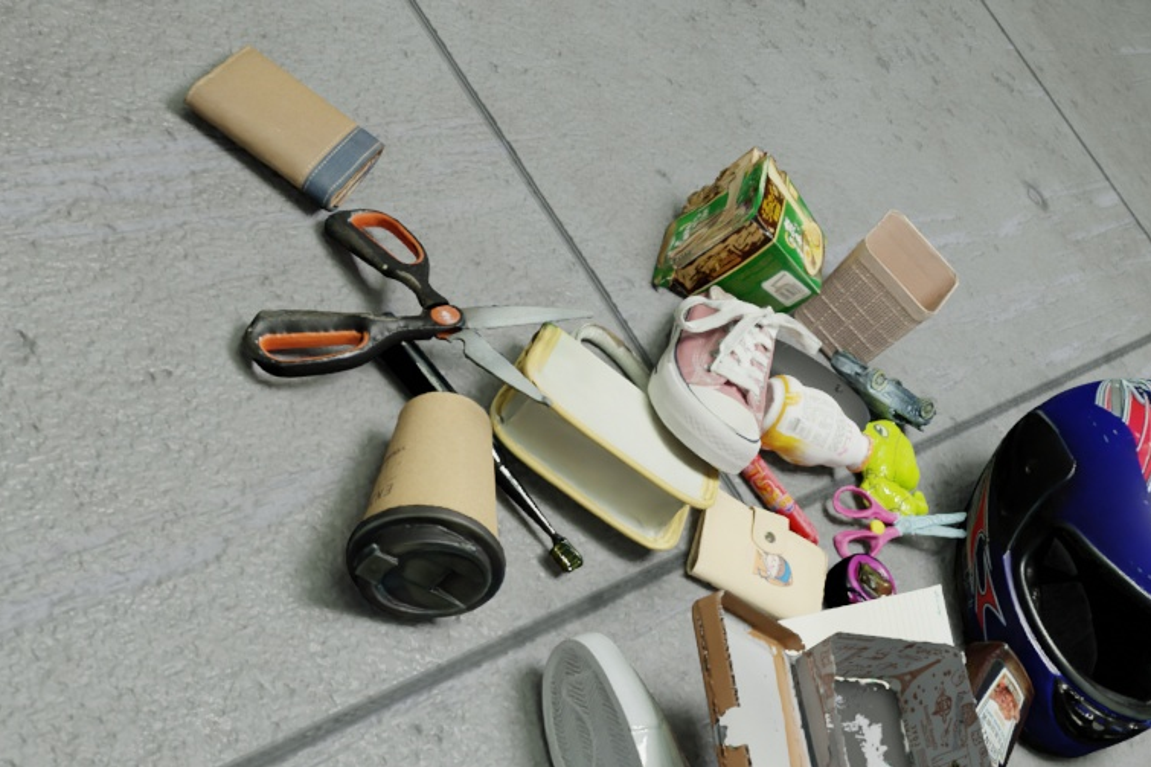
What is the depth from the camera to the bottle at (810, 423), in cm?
114.4
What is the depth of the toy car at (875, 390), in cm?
123.5
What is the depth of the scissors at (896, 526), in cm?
117.4
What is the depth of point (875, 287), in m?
1.21
